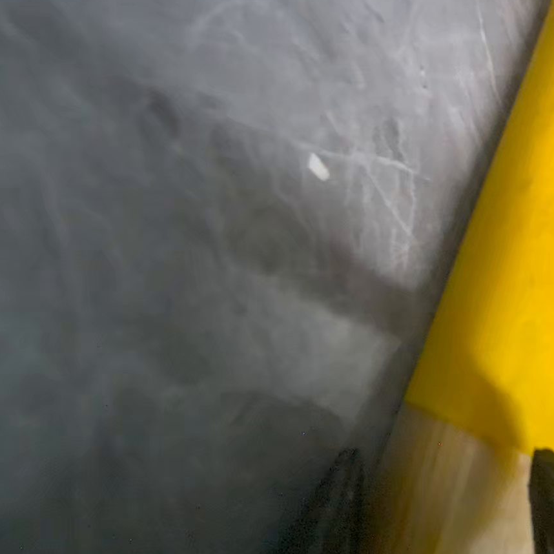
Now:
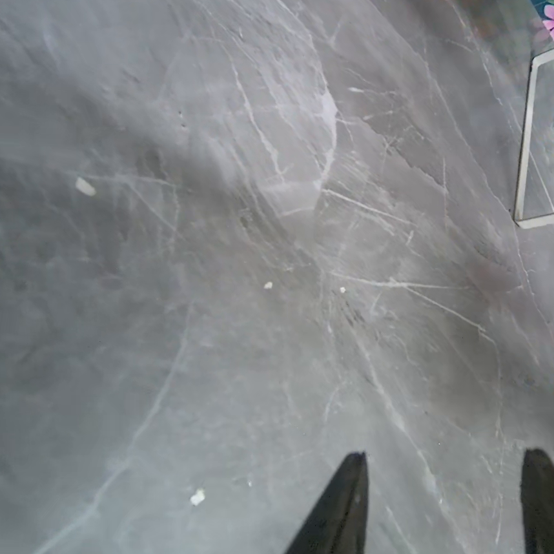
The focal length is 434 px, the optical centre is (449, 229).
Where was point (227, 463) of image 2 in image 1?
out of view
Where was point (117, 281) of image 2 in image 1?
[346, 304]
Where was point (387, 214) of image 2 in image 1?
out of view
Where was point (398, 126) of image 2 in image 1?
out of view
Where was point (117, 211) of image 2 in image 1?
[351, 204]
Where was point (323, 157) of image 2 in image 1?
out of view
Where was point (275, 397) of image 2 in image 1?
hidden
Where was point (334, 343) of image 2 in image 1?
hidden
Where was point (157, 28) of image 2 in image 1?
out of view
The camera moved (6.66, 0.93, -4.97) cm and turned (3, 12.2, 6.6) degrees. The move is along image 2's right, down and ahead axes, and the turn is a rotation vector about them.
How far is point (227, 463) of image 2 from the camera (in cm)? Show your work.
Match in image 1: out of view, so can't triangulate
Depth by eye ≈ 16.0 cm
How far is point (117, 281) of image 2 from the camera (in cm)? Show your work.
Match in image 1: (346, 304)
Lens distortion: small
Corrected for the turn = (346, 304) rotated by (-3, -12.2, -6.6) degrees = (252, 352)
Disparity in x = 252 − 117 = 135 px
Pixels from centre = 252 − 449 = -197 px
Depth = (focal length × move right − pixels from centre × move ahead) / disparity = (434 × 6.66 − (-197) × (-4.97)) / 135 = (2890.44 − 979.09) / 135 = 1911.35 / 135 = 14.2 cm
